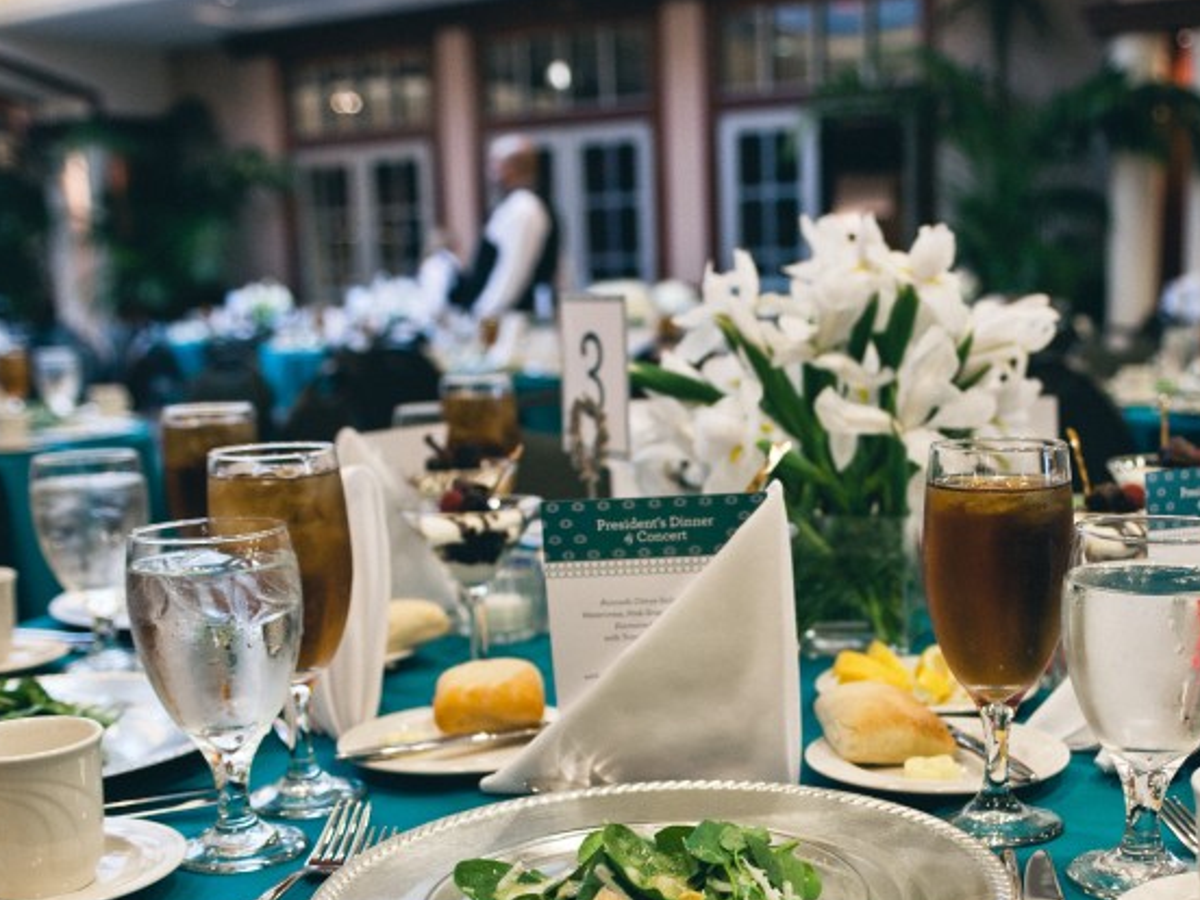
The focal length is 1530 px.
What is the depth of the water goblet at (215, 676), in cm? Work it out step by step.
Edges: (211, 519), (218, 875)
Physical size ~ 23.5 cm
Size in the image = sqrt((218 - 211)**2 + (875 - 519)**2) = 356 px
Depth = focal length * physical size / size in the image = 1530 * 23.5 / 356 = 101.0 cm
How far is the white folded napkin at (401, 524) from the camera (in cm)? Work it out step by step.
Edges: (343, 431), (460, 623)
Physical size ~ 26.2 cm
Size in the image = sqrt((460 - 343)**2 + (623 - 431)**2) = 225 px
Depth = focal length * physical size / size in the image = 1530 * 26.2 / 225 = 178.2 cm
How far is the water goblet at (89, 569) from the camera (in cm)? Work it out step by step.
Edges: (85, 449), (103, 670)
Physical size ~ 23.4 cm
Size in the image = sqrt((103 - 85)**2 + (670 - 449)**2) = 222 px
Depth = focal length * physical size / size in the image = 1530 * 23.4 / 222 = 161.3 cm
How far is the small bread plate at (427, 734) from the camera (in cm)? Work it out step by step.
Edges: (345, 733), (515, 758)
Physical size ~ 13.9 cm
Size in the image = sqrt((515 - 345)**2 + (758 - 733)**2) = 172 px
Depth = focal length * physical size / size in the image = 1530 * 13.9 / 172 = 123.6 cm
